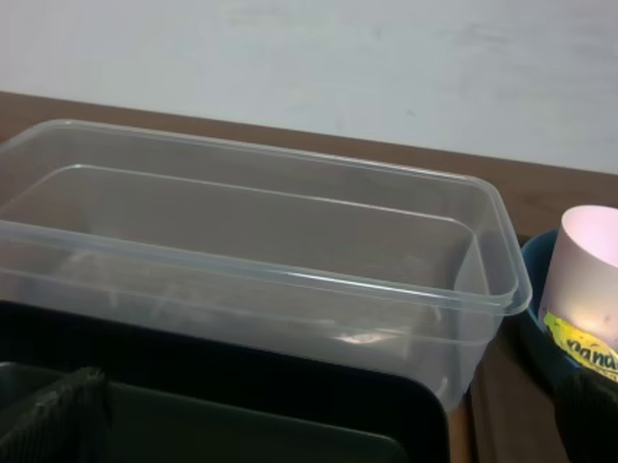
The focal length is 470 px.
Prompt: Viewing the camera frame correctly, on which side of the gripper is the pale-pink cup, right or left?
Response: Right.

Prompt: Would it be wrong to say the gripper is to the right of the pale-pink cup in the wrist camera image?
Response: Yes.

